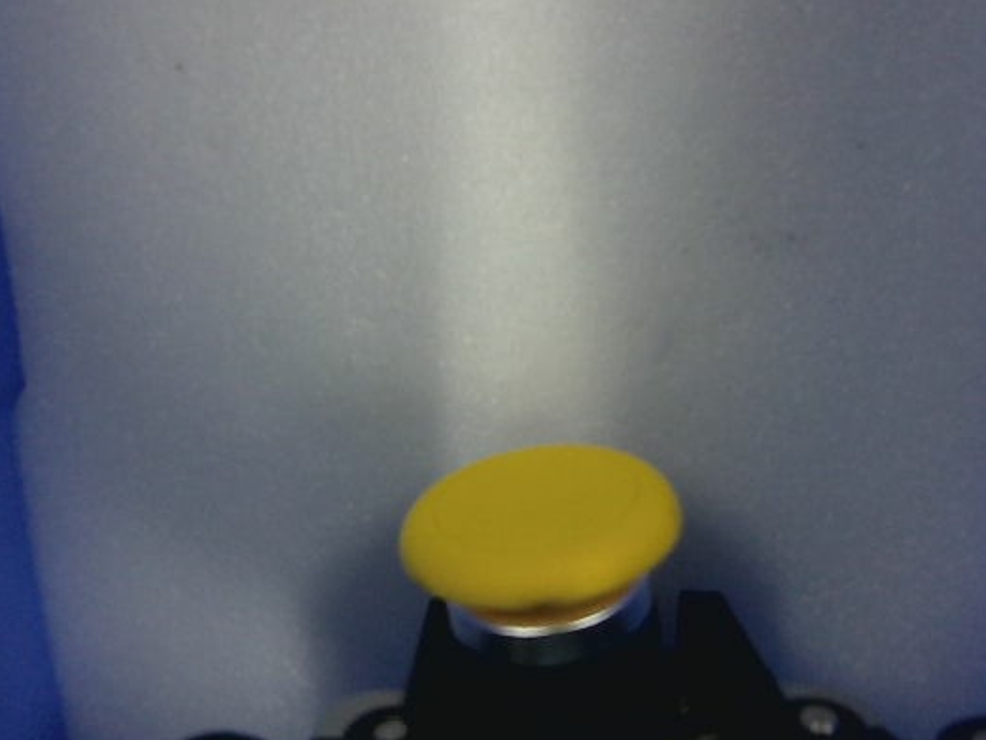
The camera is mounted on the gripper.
Input: Width of the yellow button greater than 0.02 m?
(a) No (b) Yes
Output: (b)
Input: Camera-to-yellow button range?
(a) 0.068 m (b) 0.125 m
Output: (b)
